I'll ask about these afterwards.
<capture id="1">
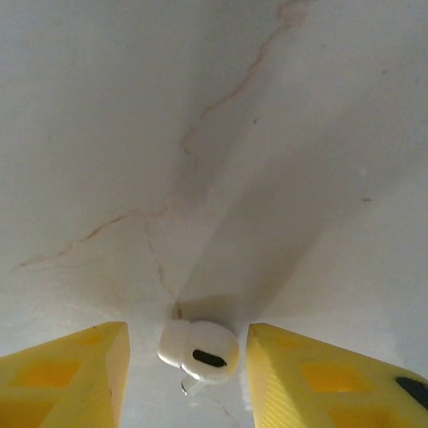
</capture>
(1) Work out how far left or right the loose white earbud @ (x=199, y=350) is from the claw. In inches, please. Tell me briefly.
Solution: Close to 0.1 in to the right.
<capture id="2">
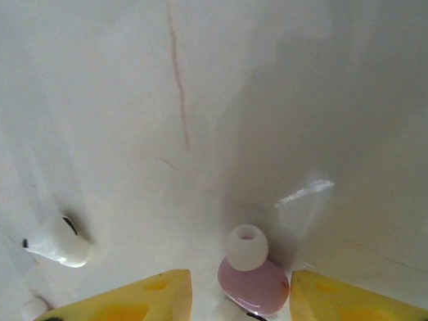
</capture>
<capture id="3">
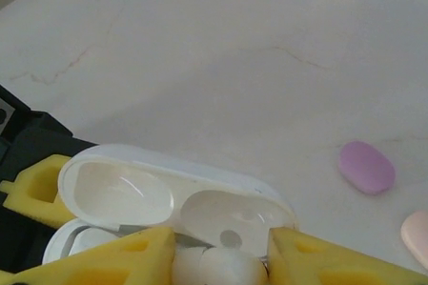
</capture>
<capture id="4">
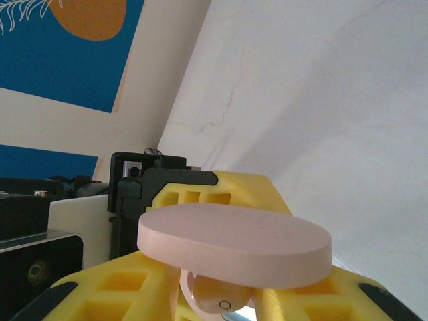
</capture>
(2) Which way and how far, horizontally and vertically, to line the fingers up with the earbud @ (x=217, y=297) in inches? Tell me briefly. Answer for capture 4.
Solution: You'd go 0.0 in to the right and 0.4 in down.
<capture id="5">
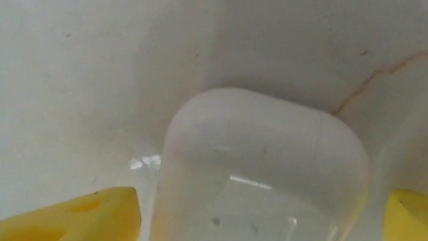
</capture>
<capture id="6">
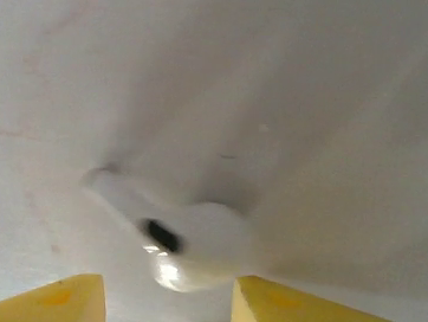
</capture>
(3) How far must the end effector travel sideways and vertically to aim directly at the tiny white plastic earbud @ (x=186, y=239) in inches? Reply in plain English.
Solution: Needs 0.1 in to the right and 0.4 in up to point at the tiny white plastic earbud @ (x=186, y=239).
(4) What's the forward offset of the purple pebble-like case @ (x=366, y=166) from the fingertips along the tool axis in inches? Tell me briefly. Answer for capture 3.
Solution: The purple pebble-like case @ (x=366, y=166) is 9.9 in ahead.
